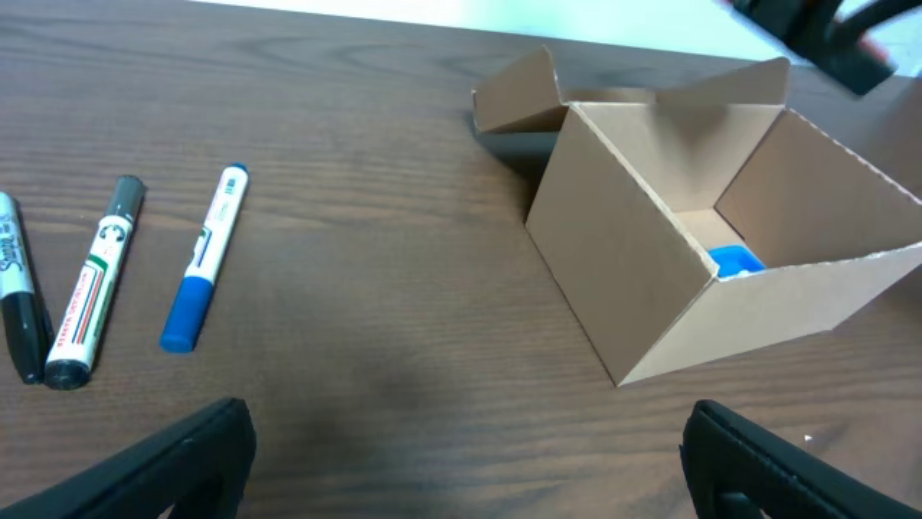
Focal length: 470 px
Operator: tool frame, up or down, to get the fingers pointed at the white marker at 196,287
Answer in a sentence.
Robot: The gripper should go down.
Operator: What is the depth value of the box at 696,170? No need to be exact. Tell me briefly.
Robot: Looks like 37 cm.
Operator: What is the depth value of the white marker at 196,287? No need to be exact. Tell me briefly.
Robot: Looks like 24 cm.
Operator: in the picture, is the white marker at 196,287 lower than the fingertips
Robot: No.
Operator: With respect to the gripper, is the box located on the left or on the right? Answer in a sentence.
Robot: The answer is right.
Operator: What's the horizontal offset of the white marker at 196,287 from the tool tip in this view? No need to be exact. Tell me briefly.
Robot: 14 cm left or so.
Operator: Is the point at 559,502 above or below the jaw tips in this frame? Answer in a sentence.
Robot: The point at 559,502 appears below the jaw tips in the frame.
